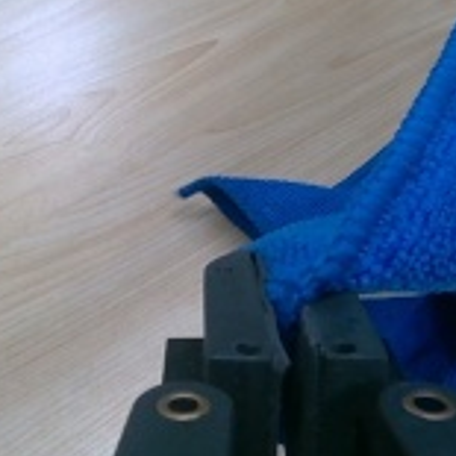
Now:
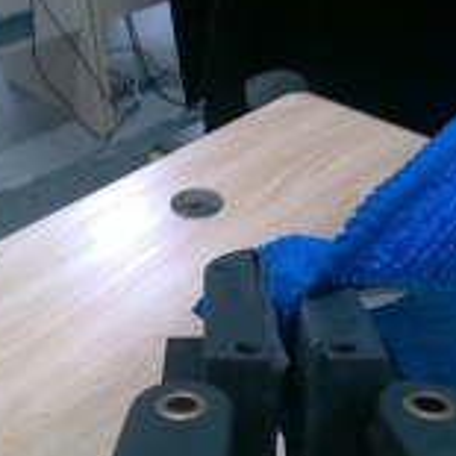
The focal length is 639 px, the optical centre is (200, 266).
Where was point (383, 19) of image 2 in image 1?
out of view
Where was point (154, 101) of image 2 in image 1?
out of view
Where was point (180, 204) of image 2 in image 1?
out of view
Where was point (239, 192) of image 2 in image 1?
out of view
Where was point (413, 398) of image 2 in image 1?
on the gripper
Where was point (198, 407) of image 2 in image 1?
on the gripper
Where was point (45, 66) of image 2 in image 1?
out of view
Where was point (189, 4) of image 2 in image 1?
out of view
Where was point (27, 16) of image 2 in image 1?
out of view
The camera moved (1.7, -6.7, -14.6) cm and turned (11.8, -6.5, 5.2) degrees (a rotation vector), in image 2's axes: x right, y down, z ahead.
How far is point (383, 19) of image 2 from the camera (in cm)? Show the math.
Same point in image 1: out of view, so can't triangulate
Depth by eye ≈ 136.2 cm
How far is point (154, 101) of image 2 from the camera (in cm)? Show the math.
Same point in image 1: out of view, so can't triangulate
Depth by eye ≈ 202.0 cm
